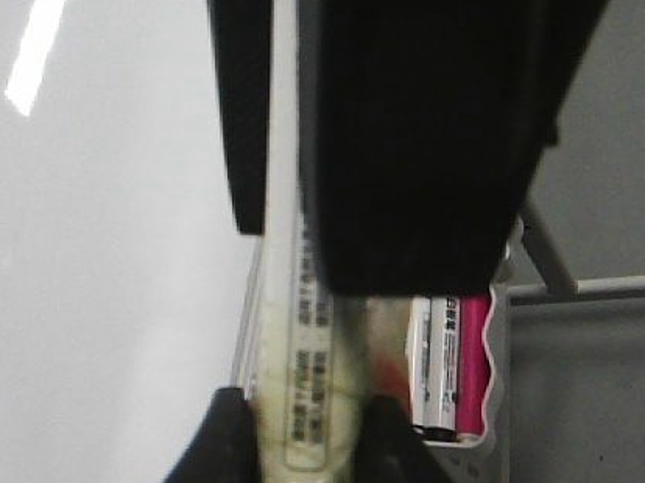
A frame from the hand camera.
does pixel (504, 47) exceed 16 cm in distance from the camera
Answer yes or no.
no
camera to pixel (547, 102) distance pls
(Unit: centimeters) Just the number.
8.4
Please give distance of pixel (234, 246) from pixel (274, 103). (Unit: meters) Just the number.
0.207
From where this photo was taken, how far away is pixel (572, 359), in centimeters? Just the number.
116.8
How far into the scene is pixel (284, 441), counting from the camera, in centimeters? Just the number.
10.4
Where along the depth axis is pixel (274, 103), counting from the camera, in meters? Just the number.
0.110
